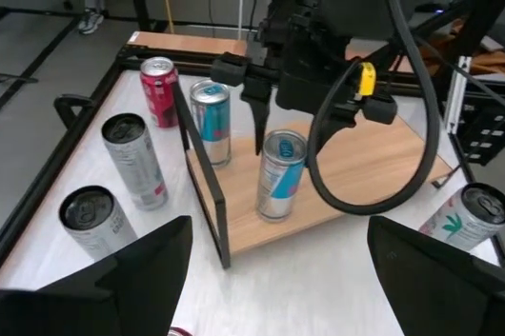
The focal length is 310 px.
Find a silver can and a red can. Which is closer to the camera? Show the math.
Silver can: pixel (90, 213), depth ≈ 31.3 cm
Red can: pixel (158, 71), depth ≈ 52.1 cm
Comparison: 31.3 < 52.1
Closer: silver can
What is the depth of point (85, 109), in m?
0.62
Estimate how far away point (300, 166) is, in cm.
34.7
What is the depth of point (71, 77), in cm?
215.1
